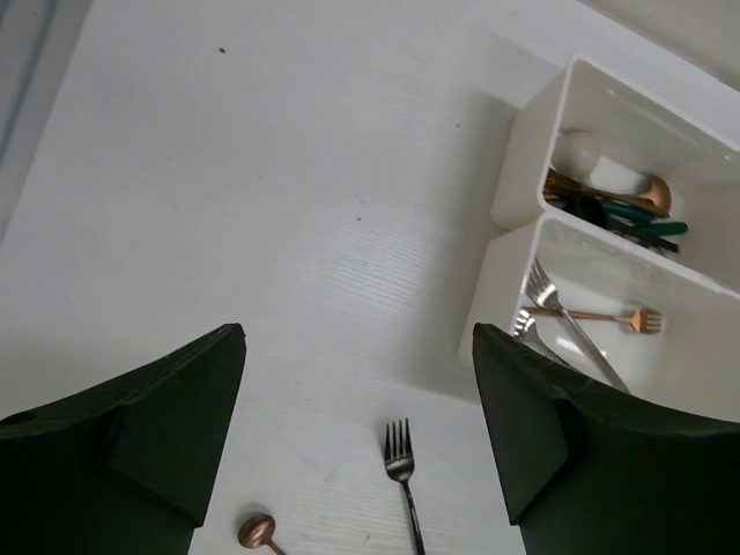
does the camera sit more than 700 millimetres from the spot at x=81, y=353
no

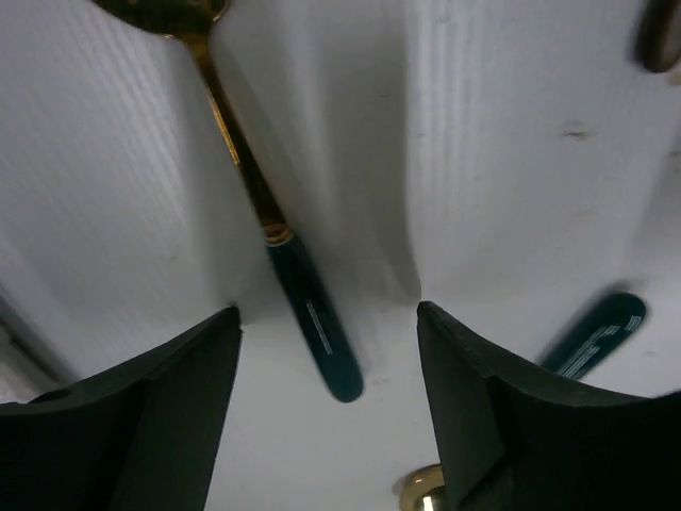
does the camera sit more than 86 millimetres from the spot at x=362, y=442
yes

